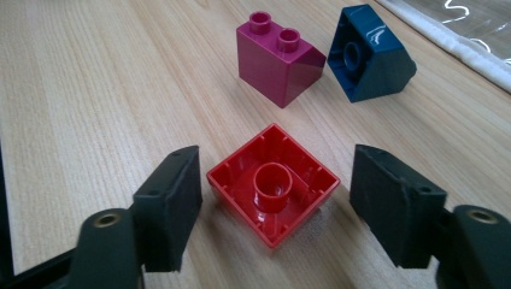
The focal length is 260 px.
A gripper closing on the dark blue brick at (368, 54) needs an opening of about 3.5 centimetres.
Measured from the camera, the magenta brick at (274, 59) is 10.9 centimetres away.
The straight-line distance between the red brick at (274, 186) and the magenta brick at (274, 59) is 5.2 centimetres.
